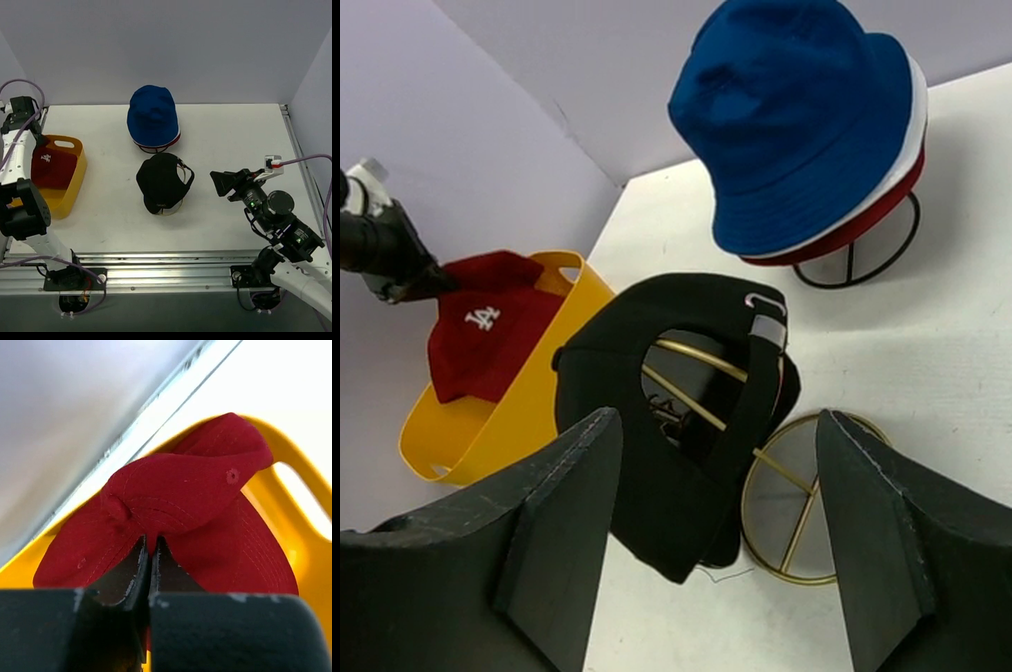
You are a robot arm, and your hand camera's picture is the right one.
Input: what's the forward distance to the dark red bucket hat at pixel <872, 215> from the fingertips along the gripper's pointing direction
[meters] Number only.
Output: 0.276
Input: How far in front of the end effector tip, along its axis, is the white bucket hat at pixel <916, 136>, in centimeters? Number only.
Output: 34.7
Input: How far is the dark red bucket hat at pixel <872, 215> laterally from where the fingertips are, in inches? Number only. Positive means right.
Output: 4.8
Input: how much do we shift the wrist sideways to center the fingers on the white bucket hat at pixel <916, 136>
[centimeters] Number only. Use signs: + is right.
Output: 16.7
